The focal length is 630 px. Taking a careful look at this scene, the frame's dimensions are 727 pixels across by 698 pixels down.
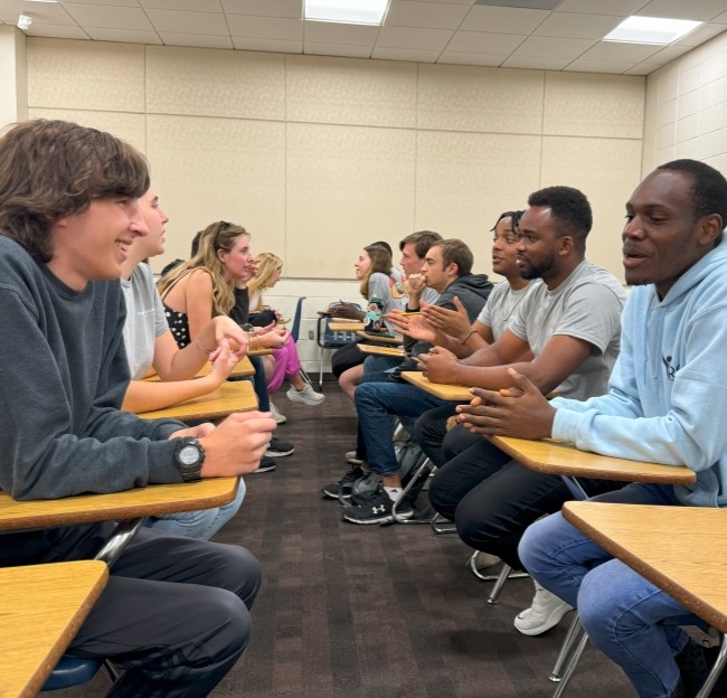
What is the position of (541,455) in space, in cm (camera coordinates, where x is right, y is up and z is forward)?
(39, -23, 137)

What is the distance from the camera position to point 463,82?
652cm

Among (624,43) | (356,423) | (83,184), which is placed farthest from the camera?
(624,43)

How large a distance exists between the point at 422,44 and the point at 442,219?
1700 millimetres

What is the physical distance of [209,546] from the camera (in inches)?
51.8

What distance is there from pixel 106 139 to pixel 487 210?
5.97 m

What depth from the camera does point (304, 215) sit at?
6.53 meters

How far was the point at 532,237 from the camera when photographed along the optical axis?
2.26m

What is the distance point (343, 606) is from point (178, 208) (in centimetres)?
514

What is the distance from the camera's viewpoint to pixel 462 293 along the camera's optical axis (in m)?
3.26

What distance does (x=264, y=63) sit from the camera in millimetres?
6293

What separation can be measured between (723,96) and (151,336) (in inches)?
220

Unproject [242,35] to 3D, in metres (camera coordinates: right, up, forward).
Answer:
(-1.13, 2.91, 5.84)

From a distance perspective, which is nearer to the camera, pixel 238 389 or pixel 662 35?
pixel 238 389

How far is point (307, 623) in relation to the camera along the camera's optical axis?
204 cm

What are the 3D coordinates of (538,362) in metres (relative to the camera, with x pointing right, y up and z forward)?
(0.55, -0.04, 1.99)

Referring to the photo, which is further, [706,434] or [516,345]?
[516,345]

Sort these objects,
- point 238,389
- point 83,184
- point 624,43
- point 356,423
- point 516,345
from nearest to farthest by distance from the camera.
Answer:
point 83,184
point 238,389
point 516,345
point 356,423
point 624,43

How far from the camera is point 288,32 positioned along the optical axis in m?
5.76

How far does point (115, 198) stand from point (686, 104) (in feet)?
21.0

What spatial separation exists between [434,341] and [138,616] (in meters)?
2.04

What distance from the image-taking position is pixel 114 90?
6.17 meters

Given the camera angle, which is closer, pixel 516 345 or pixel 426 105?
pixel 516 345
